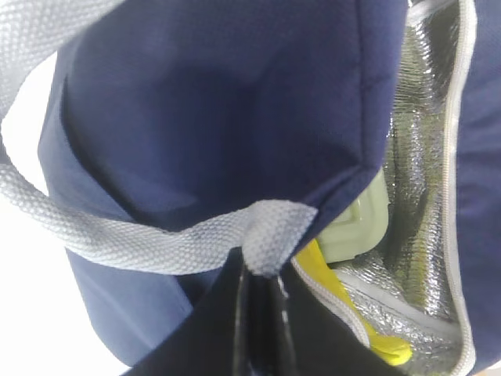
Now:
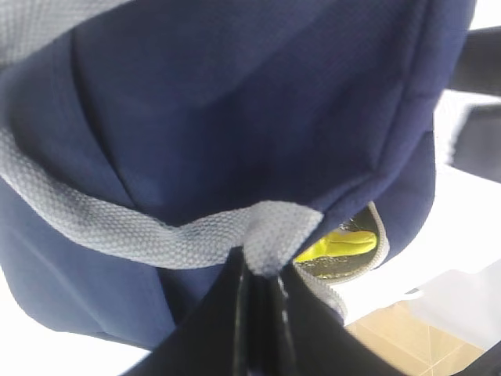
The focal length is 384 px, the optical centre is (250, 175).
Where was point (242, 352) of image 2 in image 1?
on the gripper
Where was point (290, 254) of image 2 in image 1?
moved
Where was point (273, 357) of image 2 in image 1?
on the gripper
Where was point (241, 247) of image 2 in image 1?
moved
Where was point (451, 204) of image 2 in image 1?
out of view
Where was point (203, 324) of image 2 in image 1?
on the gripper
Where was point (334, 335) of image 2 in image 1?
on the gripper
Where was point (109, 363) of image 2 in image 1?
out of view
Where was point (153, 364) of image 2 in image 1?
on the gripper
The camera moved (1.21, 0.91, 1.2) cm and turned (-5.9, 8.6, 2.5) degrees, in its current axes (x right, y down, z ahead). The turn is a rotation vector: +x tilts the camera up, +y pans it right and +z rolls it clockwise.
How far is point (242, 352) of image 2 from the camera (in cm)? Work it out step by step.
Match in image 1: it moves with the camera, so can't triangulate
Depth by eye ≈ 6.9 cm
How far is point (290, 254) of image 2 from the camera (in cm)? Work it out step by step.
Match in image 1: it moved, so can't triangulate
Depth by eye ≈ 10.3 cm
